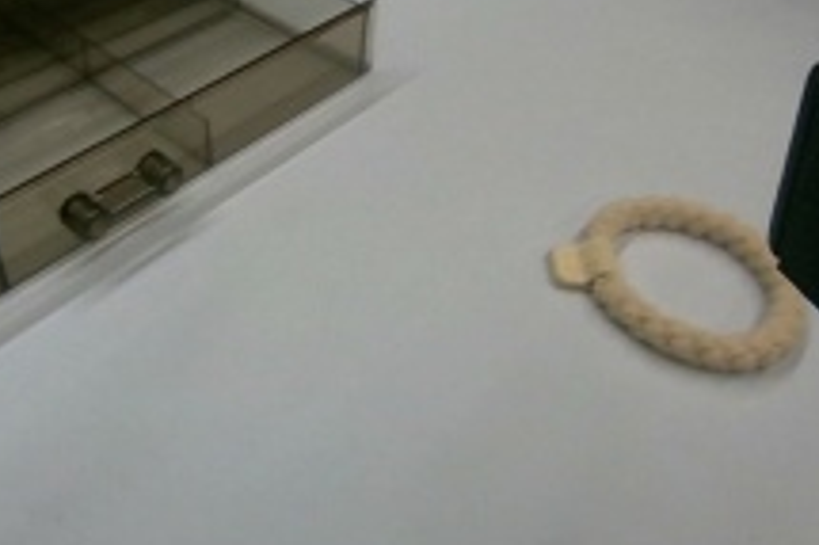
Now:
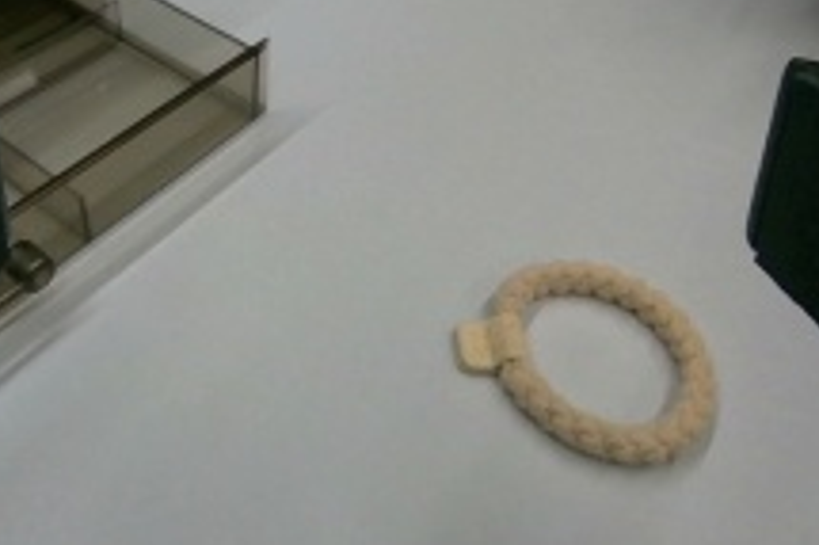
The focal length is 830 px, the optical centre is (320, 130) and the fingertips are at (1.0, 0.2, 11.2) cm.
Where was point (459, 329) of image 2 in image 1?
[553, 251]
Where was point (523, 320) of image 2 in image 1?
[615, 247]
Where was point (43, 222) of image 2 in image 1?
[168, 146]
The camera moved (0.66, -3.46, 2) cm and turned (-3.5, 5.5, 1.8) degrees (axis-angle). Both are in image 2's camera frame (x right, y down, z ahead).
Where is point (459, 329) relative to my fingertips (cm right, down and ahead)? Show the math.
Same point in image 1: (553, 251)
Lens distortion: small
Without the rotation = (553, 251) rotated by (3.5, -5.5, -1.8) degrees = (471, 192)
Shift in y = 192 - 329 = -137 px
Pixels from centre = 192 - 130 = 62 px
Depth = (focal length * move down - pixels from centre * move ahead) / shift = (830 * (-3.46) - 62 * 2) / (-137) = (-2871.8 - 124) / (-137) = -2995.8 / (-137) = 21.9 cm
Right of the camera = (x - centre x) * depth / focal length = (459 - 320) * 21.9 / 830 = 3.7 cm
Down from the camera = (y - centre y) * depth / focal length = (329 - 130) * 21.9 / 830 = 5.3 cm
From the fingertips = (right, down, depth) - fingertips = (3.7, 5.3, 21.9) - (1.0, 0.2, 11.2) = (2.7, 5.1, 10.7) cm
Between the fingers? no
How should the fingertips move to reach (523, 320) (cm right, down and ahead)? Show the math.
Same point in image 1: (615, 247)
Lens distortion: small
Without the rotation = (615, 247) rotated by (3.5, -5.5, -1.8) degrees = (529, 185)
Shift in y = 185 - 320 = -135 px
Pixels from centre = 185 - 130 = 55 px
Depth = (focal length * move down - pixels from centre * move ahead) / shift = (830 * (-3.46) - 55 * 2) / (-135) = (-2871.8 - 110) / (-135) = -2981.8 / (-135) = 22.1 cm
Right of the camera = (x - centre x) * depth / focal length = (523 - 320) * 22.1 / 830 = 5.4 cm
Down from the camera = (y - centre y) * depth / focal length = (320 - 130) * 22.1 / 830 = 5.1 cm
From the fingertips = (right, down, depth) - fingertips = (5.4, 5.1, 22.1) - (1.0, 0.2, 11.2) = (4.4, 4.9, 10.9) cm
Between the fingers? no
